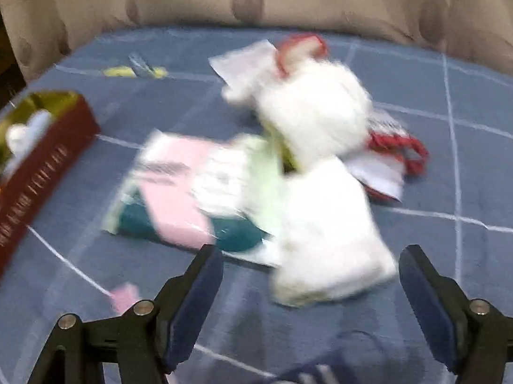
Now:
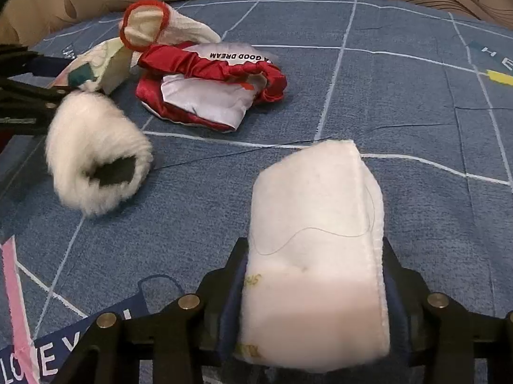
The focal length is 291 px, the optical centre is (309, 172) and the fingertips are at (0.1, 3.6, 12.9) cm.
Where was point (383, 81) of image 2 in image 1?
[486, 157]
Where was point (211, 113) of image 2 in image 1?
[380, 186]
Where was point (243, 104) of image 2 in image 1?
[401, 177]
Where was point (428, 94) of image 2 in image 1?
out of view
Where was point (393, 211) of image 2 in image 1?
[509, 273]
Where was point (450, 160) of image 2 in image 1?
out of view
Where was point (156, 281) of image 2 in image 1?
[353, 337]
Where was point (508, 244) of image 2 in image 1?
out of view
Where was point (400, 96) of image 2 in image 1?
[501, 173]
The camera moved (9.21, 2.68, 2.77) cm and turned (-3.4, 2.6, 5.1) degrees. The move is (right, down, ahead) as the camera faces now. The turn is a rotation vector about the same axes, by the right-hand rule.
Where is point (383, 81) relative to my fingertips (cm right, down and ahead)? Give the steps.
Same point in image 1: (486, 157)
Lens distortion: too large to triangulate
Estimated depth ≈ 19.9 cm
Right of the camera ≈ 5.4 cm
Down from the camera ≈ -6.6 cm
Offset = (right, down, depth) - fingertips = (5.4, -6.6, 19.9) - (0.1, 3.6, 12.9) = (5.3, -10.2, 7.0) cm
If I closed now, would that point be between the fingertips? no
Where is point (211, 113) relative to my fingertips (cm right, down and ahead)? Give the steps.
Same point in image 1: (380, 186)
Lens distortion: small
With the camera's turn undone = (380, 186) rotated by (3.4, -2.6, -5.1) degrees = (366, 163)
Disparity in x = 366 - 211 = 155 px
Pixels from centre = 366 - 309 = 57 px
Depth = (focal length × move right - pixels from centre × move ahead) / disparity = (291 × 9.21 - 57 × 2.77) / 155 = (2680.11 - 157.89) / 155 = 2522.22 / 155 = 16.3 cm
Right of the camera ≈ -5.8 cm
Down from the camera ≈ -3.5 cm
Offset = (right, down, depth) - fingertips = (-5.8, -3.5, 16.3) - (0.1, 3.6, 12.9) = (-5.9, -7.1, 3.4) cm
If I closed now, would that point be between the fingertips? no
